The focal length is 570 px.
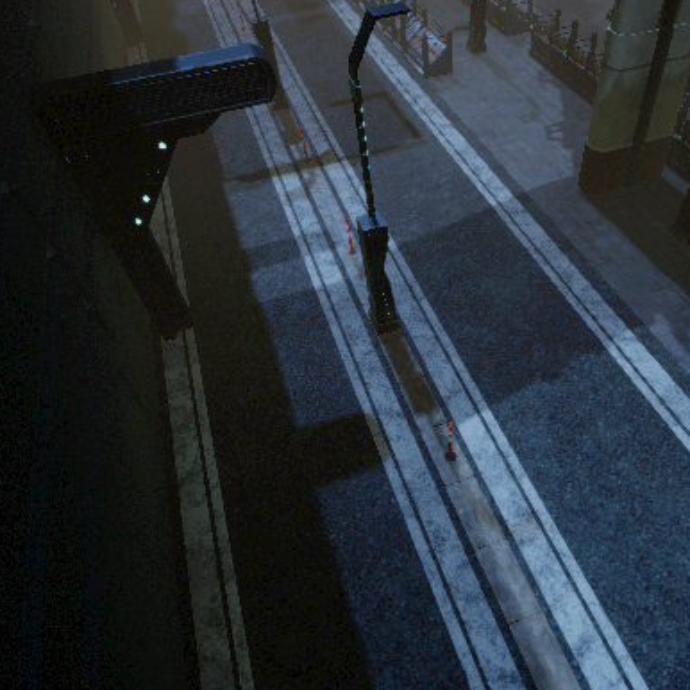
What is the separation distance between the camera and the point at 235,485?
10110 mm

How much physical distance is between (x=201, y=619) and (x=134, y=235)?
706cm

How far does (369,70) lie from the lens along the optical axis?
2184cm

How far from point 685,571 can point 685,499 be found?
1269mm

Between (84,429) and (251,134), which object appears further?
(251,134)

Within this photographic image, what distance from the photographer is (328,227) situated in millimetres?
15257

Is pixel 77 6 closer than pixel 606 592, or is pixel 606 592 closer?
pixel 606 592

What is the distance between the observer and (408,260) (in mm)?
13920

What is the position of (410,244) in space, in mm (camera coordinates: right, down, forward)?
(1665, -2401, 14352)

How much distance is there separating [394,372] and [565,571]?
5018 millimetres

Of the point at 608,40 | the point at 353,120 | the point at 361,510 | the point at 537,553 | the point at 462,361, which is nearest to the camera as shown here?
the point at 537,553

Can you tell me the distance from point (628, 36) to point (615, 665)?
12136mm

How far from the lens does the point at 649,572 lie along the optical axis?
305 inches

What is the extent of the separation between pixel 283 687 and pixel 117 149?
876 cm

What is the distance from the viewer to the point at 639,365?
417 inches

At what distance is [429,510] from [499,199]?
9297 millimetres

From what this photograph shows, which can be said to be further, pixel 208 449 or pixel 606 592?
pixel 208 449

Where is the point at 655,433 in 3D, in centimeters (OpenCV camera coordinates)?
(552, 156, 945)

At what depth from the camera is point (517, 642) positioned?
738 cm

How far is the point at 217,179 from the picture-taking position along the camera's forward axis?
17.7 m

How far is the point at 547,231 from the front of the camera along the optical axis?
45.8ft

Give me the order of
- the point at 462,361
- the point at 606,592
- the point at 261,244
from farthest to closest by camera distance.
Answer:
the point at 261,244 > the point at 462,361 > the point at 606,592

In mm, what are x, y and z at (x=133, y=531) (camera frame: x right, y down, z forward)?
(-2847, 2577, 7947)
